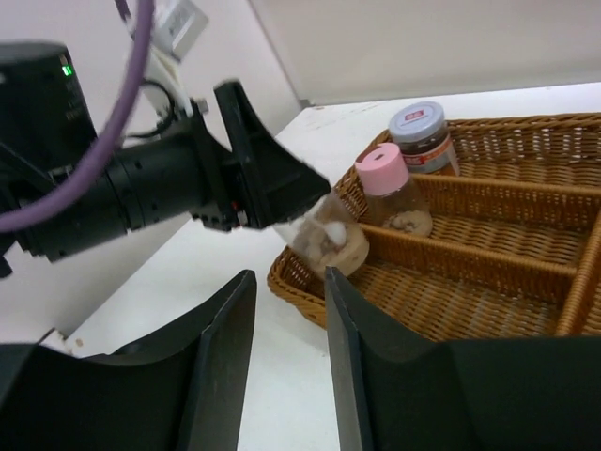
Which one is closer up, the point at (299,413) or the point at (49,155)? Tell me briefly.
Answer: The point at (49,155), it seems.
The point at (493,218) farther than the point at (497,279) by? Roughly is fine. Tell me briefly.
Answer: About 69 mm further away.
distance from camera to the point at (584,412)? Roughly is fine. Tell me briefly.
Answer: Its depth is about 30 mm.
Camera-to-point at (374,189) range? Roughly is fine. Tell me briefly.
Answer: 369 mm from the camera.
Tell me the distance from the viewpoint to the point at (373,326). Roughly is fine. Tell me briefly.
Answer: 86 mm from the camera.
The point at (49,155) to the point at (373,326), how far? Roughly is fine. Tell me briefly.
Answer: Roughly 192 mm in a straight line.
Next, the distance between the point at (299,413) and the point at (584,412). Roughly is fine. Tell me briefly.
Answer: 349 mm
